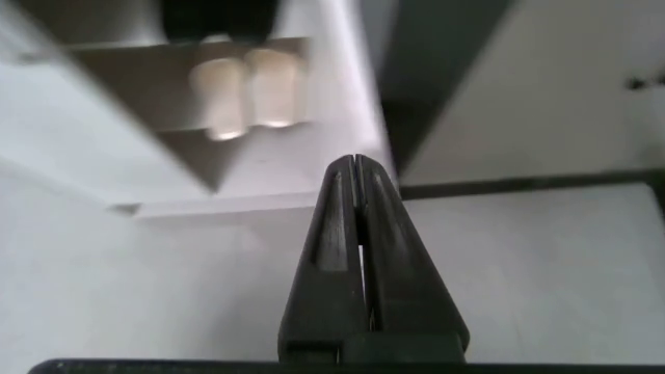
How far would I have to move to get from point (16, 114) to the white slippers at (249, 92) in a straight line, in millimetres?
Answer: About 329 mm apart.
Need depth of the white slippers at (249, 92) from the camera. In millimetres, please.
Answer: I'd say 611 mm.
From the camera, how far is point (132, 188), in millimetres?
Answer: That's 749 mm.
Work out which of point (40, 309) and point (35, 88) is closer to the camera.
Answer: Looks like point (35, 88).
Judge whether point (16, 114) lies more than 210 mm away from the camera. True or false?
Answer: true
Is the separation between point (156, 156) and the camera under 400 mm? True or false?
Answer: false
